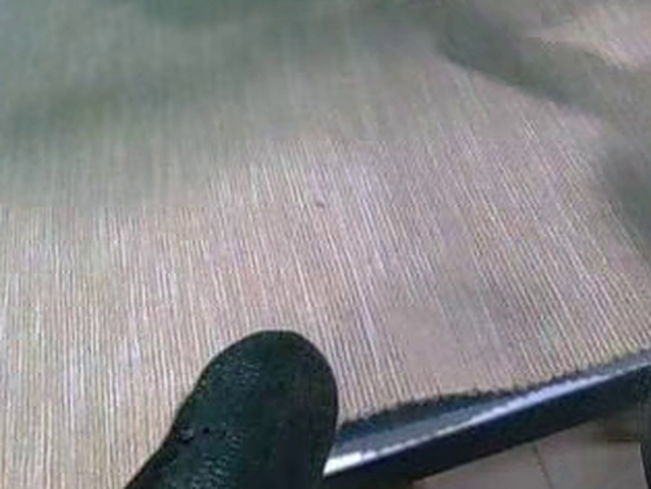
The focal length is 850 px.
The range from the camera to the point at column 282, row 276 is 21.6cm.
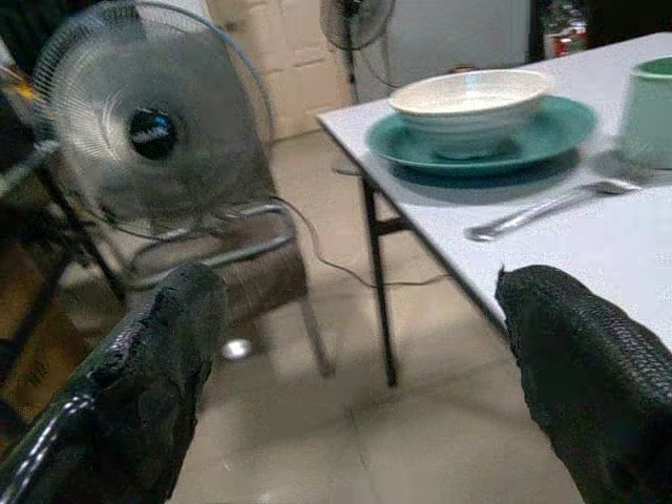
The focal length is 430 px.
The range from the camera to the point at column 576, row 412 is 7.1cm.
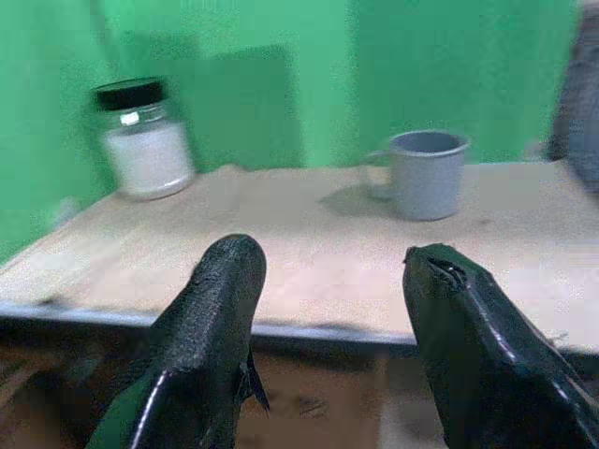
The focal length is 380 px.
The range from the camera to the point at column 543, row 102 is 47.1cm.
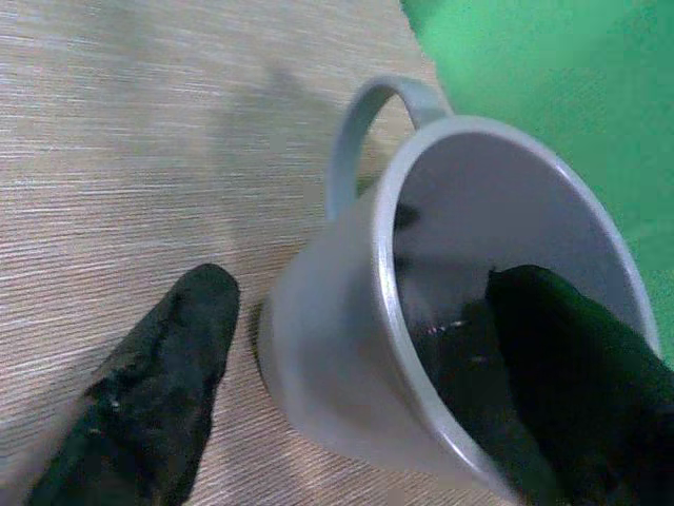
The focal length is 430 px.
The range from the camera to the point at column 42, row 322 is 10.3cm.
